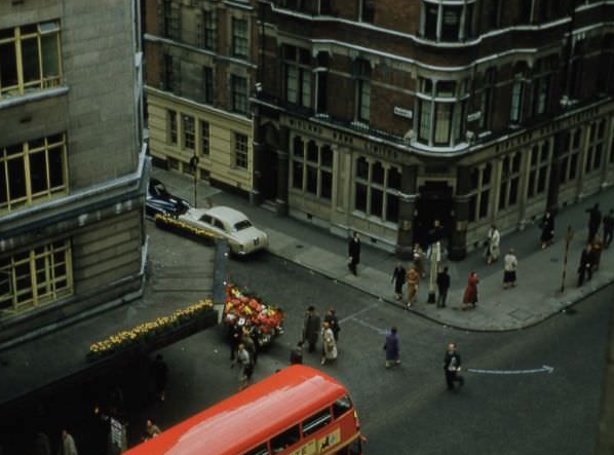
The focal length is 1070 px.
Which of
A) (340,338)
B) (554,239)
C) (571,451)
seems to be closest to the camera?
(571,451)

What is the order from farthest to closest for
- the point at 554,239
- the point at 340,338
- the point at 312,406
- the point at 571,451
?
the point at 554,239
the point at 340,338
the point at 571,451
the point at 312,406

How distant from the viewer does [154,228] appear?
3752 cm

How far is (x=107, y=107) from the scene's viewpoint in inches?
1182

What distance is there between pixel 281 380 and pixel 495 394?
10.0 metres

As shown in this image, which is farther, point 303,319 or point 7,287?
point 303,319

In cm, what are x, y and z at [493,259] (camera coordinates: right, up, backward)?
(769, -131, -4401)

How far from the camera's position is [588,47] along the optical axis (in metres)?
47.1

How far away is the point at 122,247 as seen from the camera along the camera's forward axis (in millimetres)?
32090

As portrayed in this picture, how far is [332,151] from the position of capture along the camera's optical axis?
148ft

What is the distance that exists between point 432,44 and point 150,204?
48.8 ft

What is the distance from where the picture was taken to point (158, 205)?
4707 centimetres

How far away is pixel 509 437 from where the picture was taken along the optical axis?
106 feet

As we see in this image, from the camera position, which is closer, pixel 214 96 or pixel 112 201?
pixel 112 201

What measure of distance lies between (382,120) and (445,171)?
10.7 ft

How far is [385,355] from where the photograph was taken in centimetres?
3695

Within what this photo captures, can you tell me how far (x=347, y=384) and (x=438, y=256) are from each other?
8.30m

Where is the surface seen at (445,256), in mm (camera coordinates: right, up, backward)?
(5676, -1181, -43851)

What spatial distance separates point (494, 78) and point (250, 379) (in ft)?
53.7

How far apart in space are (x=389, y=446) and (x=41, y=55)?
49.1ft

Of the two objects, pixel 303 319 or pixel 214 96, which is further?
pixel 214 96

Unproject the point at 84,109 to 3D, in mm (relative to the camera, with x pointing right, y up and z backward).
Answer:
(-6149, 3266, -29423)

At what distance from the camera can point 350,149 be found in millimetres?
44244
